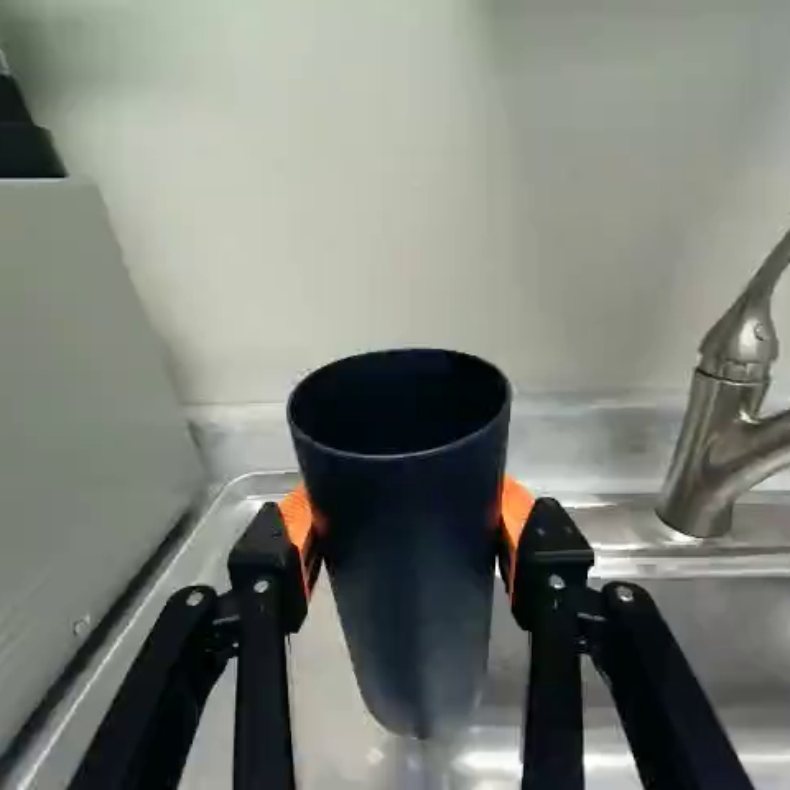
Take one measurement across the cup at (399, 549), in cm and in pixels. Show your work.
Real span ~ 16.4 cm
Opposite edges: (399, 351), (399, 733)
Span in the image = 733 - 351 = 382 px
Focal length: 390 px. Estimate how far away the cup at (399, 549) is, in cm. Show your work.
Distance from the camera = focal length * real span / span in the image = 390 * 16.4 / 382 = 16.7 cm
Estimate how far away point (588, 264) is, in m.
0.364
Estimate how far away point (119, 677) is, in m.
0.270
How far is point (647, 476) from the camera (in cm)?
42.8
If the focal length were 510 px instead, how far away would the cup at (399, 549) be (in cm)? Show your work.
Distance from the camera = focal length * real span / span in the image = 510 * 16.4 / 382 = 21.9 cm
